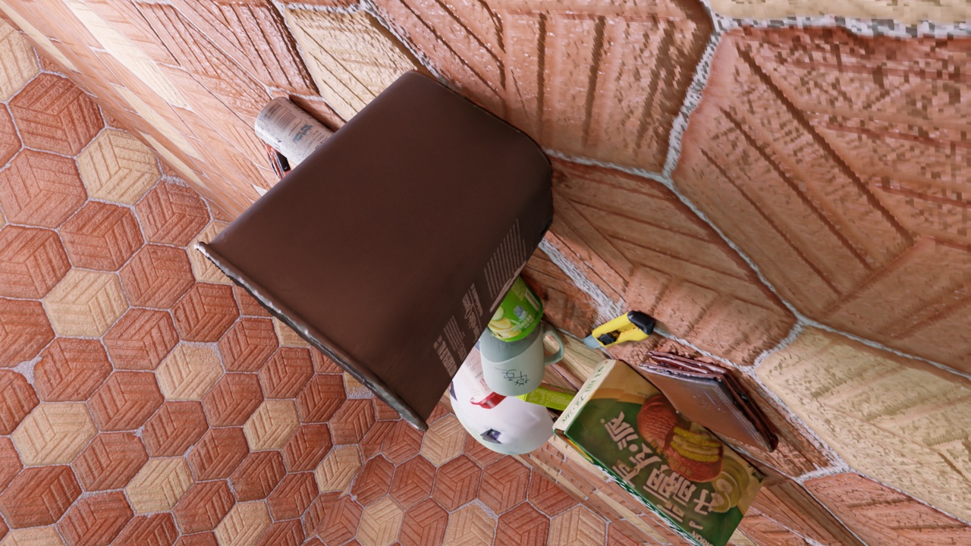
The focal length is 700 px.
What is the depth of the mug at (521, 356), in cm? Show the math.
Endpoints: (479, 353), (564, 353)
Real span ≈ 11.1 cm
Span in the image = 564 − 479 = 85 px
Distance = focal length × real span ÷ span in the image = 700 × 11.1 ÷ 85 = 91.4 cm
